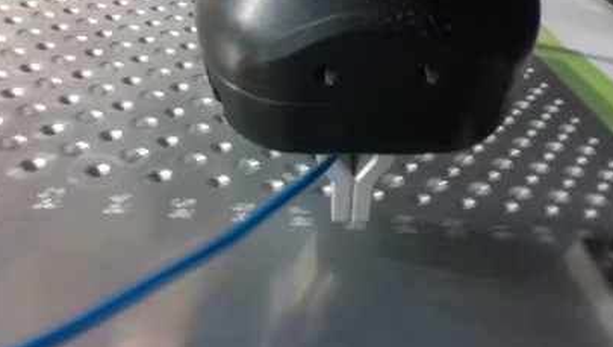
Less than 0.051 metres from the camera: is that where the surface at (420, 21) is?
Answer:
No.
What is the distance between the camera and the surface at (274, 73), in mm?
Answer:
About 78 millimetres.
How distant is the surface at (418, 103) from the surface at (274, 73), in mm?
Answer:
About 26 millimetres.
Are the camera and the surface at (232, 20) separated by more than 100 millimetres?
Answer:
No.
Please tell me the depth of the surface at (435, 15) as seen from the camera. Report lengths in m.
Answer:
About 0.073 metres.
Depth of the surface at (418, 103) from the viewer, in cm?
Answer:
About 8.2 centimetres.
